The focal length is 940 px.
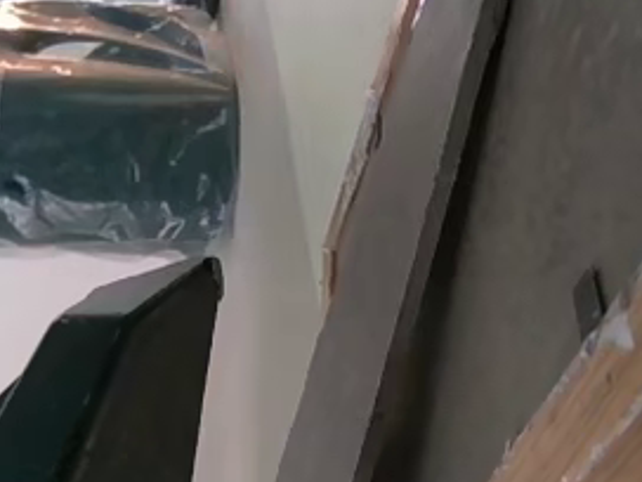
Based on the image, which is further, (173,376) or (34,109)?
(34,109)

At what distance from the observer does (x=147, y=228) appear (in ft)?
1.453

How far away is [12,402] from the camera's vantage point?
0.232 ft

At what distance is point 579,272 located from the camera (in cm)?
9.4

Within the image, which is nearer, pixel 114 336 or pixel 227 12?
pixel 114 336

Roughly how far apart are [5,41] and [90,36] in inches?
1.47

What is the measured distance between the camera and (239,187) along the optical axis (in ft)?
1.478

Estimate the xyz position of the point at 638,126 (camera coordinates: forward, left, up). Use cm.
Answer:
(8.7, -3.1, 1.1)

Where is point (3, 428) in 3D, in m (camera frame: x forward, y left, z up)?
(0.069, 0.022, -0.013)

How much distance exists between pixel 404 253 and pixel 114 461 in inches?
2.92

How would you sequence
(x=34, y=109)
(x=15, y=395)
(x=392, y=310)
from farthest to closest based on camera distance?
(x=34, y=109) > (x=392, y=310) > (x=15, y=395)

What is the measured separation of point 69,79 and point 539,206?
354mm

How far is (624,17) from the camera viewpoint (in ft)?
0.306

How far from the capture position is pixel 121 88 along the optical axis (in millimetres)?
432

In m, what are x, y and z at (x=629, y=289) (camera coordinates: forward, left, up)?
(0.070, -0.024, -0.004)

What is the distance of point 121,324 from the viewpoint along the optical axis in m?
0.077

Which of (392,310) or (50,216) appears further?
(50,216)

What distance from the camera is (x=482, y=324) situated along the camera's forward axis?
0.388ft

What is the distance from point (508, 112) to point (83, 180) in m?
0.329

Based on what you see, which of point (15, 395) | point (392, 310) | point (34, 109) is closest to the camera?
point (15, 395)

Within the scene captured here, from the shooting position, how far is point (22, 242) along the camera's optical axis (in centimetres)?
43.0

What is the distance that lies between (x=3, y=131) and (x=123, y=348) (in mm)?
363
